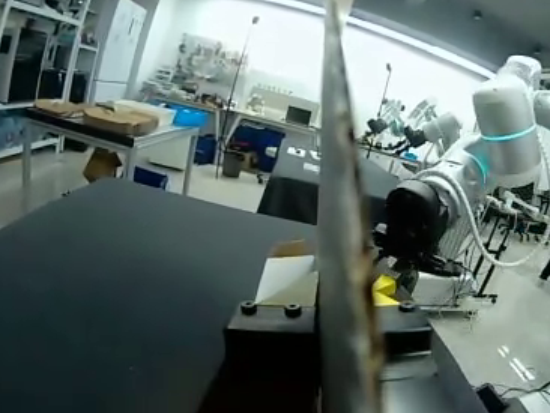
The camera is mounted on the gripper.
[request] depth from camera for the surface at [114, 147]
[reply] 1.219 m
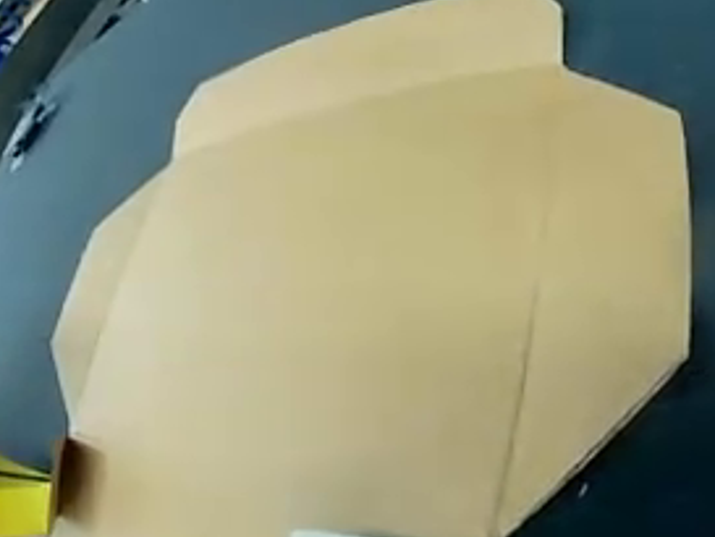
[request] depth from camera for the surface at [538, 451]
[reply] 0.104 m
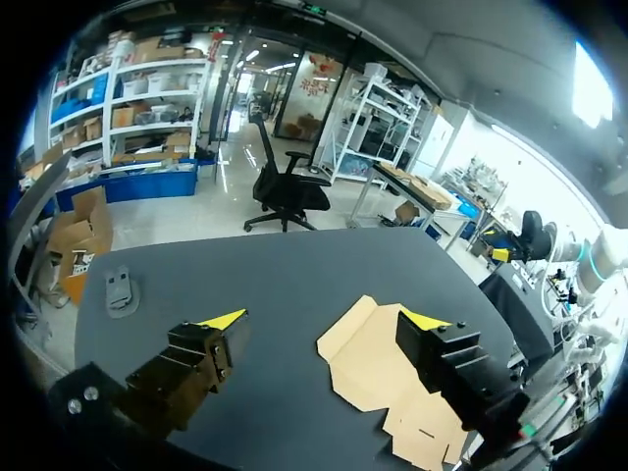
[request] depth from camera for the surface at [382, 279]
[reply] 0.522 m
